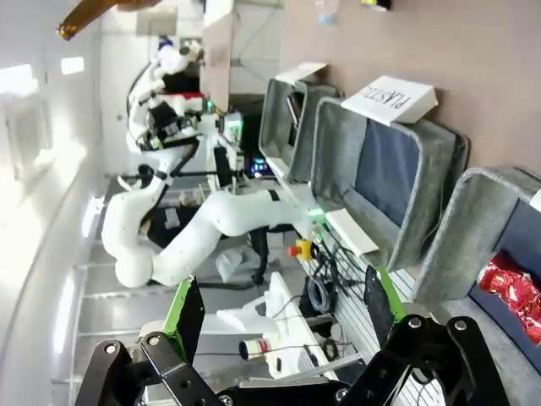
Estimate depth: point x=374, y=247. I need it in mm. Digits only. 496
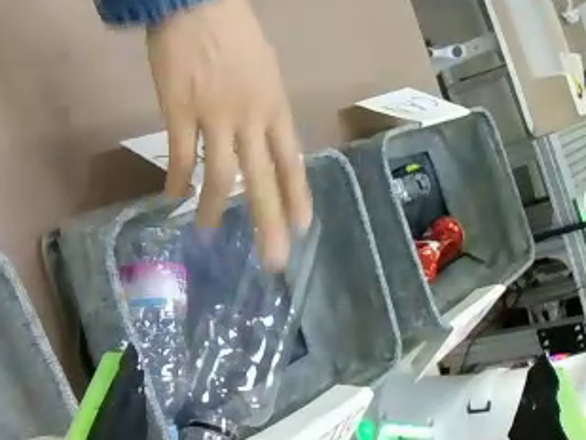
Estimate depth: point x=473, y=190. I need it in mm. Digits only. 927
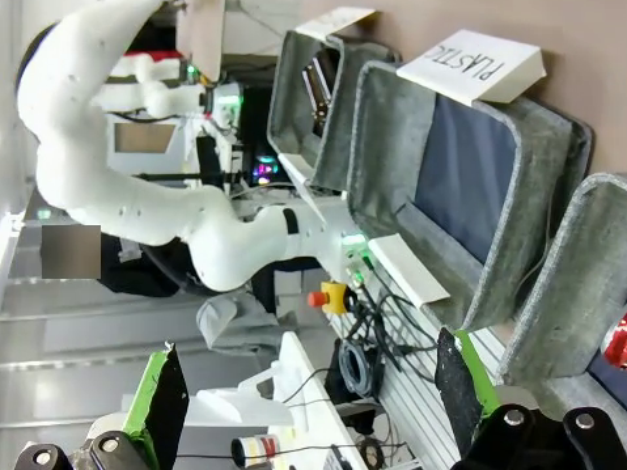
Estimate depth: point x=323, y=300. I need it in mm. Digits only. 1150
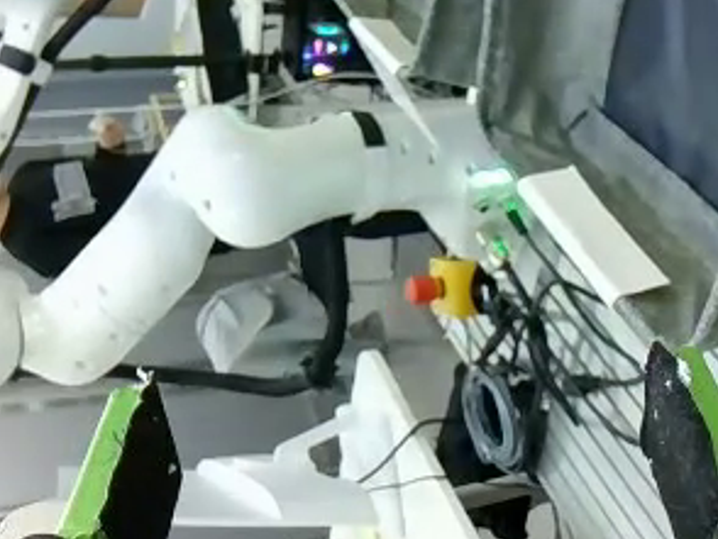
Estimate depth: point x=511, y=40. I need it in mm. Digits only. 611
